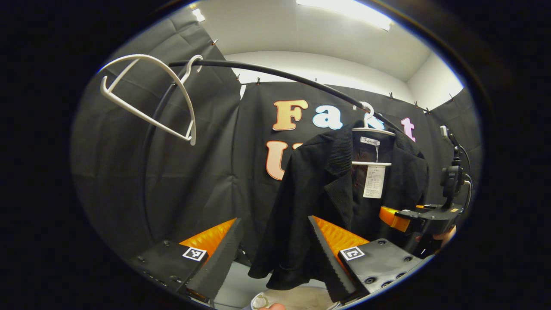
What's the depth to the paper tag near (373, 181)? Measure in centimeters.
Close to 25.5 centimeters.
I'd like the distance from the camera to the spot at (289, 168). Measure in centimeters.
Its depth is about 34.3 centimeters.
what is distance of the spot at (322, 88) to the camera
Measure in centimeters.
Somewhere near 26.2 centimeters.
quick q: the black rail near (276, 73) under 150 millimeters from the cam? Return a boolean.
false
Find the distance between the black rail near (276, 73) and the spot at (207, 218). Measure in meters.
About 0.969 meters, straight-line.
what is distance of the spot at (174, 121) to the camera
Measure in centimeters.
The spot at (174, 121) sits about 53.7 centimeters away.
